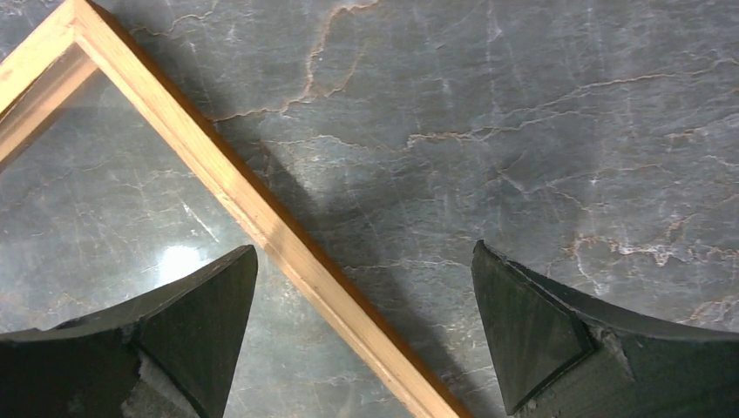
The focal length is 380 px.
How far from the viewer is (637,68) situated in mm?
137

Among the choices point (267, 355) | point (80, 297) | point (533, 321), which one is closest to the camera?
point (533, 321)

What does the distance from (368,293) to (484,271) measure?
64 mm

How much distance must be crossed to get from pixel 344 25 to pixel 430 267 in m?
0.11

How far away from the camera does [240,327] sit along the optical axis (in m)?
0.13

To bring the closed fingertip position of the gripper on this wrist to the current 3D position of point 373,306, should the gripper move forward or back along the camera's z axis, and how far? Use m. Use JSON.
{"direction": "forward", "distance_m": 0.030}

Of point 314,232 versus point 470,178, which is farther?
point 314,232

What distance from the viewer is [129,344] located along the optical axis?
69 mm

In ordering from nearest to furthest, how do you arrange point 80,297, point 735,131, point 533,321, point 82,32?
point 533,321, point 735,131, point 82,32, point 80,297

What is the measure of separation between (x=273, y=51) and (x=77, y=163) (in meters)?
0.13

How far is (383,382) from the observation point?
0.19m

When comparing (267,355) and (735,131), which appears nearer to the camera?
(735,131)

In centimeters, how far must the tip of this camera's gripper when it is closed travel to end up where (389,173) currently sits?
3.8

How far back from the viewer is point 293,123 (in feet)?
0.55

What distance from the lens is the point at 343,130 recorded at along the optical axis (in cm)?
16.5

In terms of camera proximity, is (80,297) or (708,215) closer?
(708,215)

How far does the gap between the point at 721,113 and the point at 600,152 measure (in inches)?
1.59

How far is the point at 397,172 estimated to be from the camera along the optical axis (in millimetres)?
164

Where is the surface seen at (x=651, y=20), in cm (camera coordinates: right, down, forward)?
(10.1, -6.8, 13.3)

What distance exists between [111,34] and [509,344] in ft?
0.64

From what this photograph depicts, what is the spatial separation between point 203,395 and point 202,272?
0.03 m

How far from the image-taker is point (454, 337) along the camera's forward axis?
17.5 centimetres

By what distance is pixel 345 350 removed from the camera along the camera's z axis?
0.622 ft

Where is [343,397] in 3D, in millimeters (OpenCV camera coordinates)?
(-12, 98, 196)

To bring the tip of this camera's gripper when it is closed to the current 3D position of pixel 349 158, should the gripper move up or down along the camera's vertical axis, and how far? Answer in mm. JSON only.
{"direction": "up", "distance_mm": 40}

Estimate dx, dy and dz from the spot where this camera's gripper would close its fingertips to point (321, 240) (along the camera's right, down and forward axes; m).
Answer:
(-0.020, -0.002, 0.029)

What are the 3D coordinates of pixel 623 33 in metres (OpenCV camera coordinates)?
(0.093, -0.064, 0.135)
